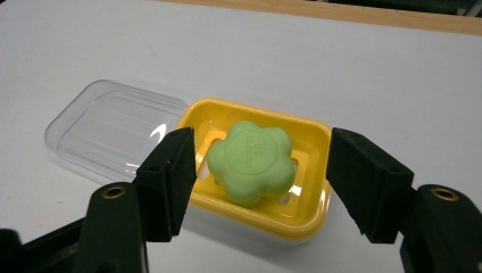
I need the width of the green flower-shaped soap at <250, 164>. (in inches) about 2.3 inches
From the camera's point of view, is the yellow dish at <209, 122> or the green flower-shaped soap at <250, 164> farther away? the yellow dish
